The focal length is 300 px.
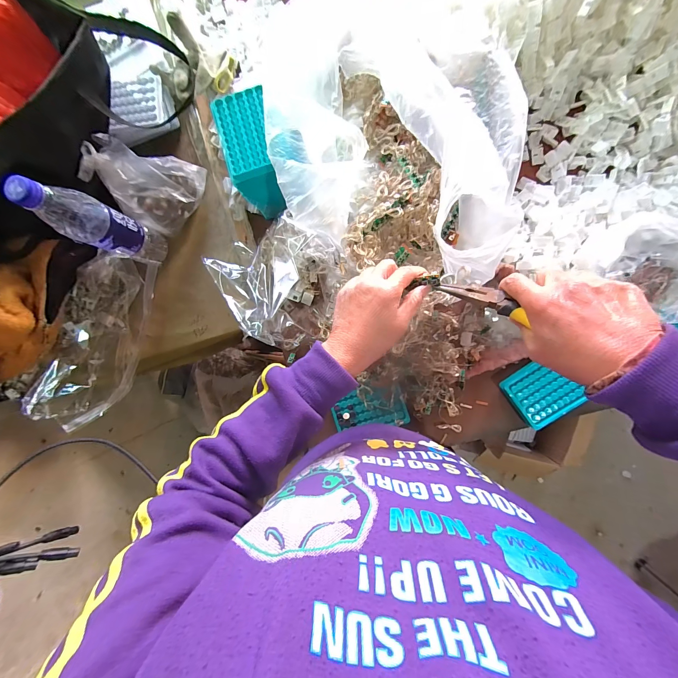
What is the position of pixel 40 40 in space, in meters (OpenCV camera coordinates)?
(-0.449, -0.448, 0.447)

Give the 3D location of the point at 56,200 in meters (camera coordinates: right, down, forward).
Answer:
(-0.386, -0.188, 0.406)

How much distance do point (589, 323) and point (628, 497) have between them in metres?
1.607

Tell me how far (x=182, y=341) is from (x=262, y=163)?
13.65 inches

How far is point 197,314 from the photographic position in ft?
1.836

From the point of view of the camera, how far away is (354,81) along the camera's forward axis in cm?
51.1

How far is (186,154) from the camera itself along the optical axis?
1.870 feet

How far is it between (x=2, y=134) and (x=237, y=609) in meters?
0.618

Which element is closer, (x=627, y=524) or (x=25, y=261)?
(x=25, y=261)

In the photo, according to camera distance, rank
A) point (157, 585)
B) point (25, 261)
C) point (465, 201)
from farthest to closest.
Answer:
point (25, 261)
point (465, 201)
point (157, 585)

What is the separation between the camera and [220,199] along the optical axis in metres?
0.566

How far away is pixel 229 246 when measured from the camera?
565 mm

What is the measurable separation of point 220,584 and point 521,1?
2.679 ft

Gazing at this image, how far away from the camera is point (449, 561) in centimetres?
17.9

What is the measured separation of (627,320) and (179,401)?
3.448 feet

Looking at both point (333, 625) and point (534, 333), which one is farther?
point (534, 333)

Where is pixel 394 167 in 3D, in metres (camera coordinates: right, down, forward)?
(0.090, -0.278, 0.481)

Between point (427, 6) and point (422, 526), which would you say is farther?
point (427, 6)

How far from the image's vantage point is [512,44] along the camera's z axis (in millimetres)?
478

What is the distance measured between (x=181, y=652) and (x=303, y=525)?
0.082 m

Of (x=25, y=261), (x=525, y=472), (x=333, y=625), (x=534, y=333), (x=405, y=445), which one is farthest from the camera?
(x=525, y=472)

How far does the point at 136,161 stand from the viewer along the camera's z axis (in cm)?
48.9

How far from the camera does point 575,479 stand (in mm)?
1229
